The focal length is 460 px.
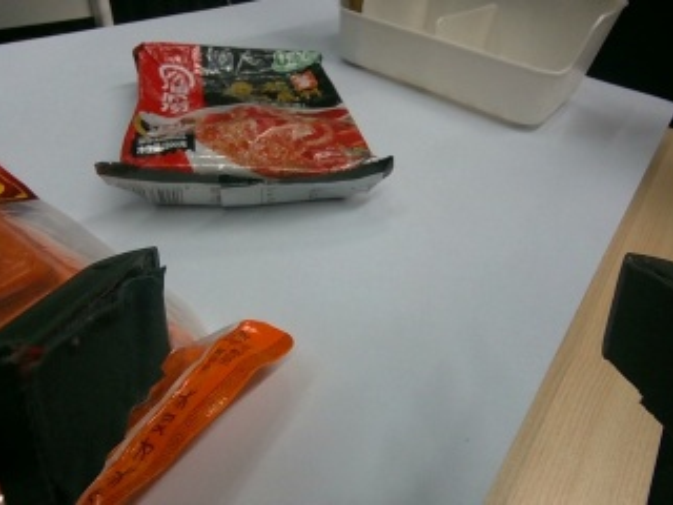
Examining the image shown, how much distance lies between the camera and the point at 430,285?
231mm

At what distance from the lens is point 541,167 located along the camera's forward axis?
341 mm

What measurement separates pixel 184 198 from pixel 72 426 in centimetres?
19.2

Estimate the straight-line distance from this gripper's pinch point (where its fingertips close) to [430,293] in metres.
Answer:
0.121

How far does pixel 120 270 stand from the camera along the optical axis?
0.079m

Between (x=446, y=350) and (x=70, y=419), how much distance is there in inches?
6.47

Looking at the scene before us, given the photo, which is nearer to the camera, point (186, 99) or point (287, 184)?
point (287, 184)

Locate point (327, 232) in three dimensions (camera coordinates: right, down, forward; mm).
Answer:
(-5, -11, 252)

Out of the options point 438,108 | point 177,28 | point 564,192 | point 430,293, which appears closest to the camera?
point 430,293

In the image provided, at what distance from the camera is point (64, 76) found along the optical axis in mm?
364

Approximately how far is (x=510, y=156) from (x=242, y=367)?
0.277 meters

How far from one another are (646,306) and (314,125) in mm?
224

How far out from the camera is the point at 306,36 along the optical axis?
51.2 centimetres

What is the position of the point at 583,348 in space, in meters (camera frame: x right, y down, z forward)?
(0.130, 0.051, 0.238)

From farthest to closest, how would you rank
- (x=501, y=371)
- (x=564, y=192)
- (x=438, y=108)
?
(x=438, y=108) → (x=564, y=192) → (x=501, y=371)

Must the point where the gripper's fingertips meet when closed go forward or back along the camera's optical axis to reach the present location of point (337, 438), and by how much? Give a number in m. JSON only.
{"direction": "forward", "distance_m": 0.052}

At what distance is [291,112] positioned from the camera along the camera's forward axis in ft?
0.968

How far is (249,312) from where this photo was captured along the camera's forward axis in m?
0.204

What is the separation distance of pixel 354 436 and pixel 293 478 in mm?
26

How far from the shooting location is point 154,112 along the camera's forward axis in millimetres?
280

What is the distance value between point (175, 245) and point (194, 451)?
0.360 feet

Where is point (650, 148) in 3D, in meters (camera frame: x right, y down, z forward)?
(0.274, -0.091, 0.390)

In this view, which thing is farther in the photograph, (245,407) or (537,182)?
(537,182)

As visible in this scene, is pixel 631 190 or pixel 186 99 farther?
pixel 631 190

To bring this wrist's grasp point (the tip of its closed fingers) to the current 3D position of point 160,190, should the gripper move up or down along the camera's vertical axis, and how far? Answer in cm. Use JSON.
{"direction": "up", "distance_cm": 3.8}

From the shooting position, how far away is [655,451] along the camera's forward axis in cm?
19.8

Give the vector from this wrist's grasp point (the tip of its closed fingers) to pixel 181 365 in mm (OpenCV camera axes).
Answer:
(-66, 33, 48)
